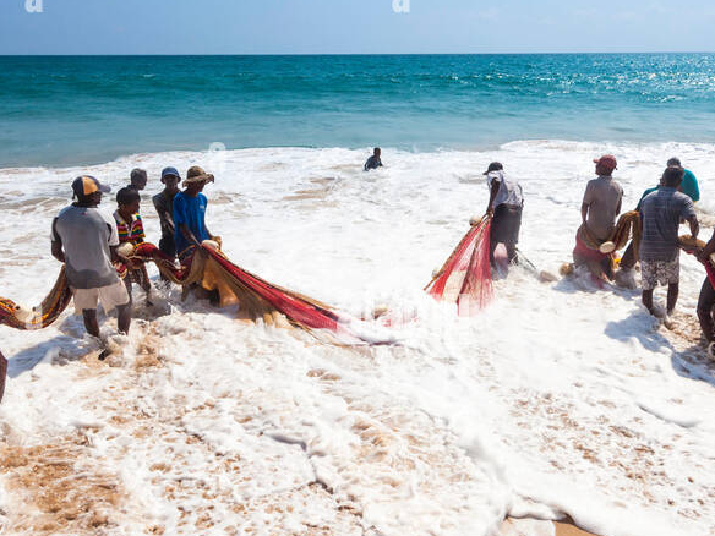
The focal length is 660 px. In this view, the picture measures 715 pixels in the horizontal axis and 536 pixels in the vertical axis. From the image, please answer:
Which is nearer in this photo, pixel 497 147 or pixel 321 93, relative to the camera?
pixel 497 147

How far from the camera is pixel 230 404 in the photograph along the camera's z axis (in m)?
5.09

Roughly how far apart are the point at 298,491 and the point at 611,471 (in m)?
2.08

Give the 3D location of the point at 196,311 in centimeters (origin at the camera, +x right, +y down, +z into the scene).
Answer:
(-162, 48, 691)

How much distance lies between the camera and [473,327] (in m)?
6.46

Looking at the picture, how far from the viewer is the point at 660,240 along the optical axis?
21.8 ft

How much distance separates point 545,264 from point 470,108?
26.1 meters

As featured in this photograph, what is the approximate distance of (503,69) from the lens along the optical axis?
8316 centimetres

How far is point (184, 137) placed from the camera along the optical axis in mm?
24136

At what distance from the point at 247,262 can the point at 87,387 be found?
13.7 ft

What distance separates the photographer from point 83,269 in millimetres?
5862

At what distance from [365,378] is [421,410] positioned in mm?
688

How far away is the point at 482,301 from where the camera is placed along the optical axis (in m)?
7.02

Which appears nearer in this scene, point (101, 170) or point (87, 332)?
point (87, 332)

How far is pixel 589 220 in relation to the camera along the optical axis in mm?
7771

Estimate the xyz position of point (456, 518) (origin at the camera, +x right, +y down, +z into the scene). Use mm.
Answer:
(595, 1491, 3727)

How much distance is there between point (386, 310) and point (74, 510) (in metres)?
3.65

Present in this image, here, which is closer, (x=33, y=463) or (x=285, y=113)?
(x=33, y=463)

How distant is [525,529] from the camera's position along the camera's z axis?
12.0ft

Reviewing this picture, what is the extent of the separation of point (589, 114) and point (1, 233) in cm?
2648

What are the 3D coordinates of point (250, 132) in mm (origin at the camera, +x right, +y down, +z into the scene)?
(-3737, -4685, 25376)

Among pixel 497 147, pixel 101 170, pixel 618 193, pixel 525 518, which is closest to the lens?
pixel 525 518

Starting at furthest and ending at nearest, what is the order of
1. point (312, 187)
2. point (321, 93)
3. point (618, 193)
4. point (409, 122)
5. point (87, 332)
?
point (321, 93), point (409, 122), point (312, 187), point (618, 193), point (87, 332)
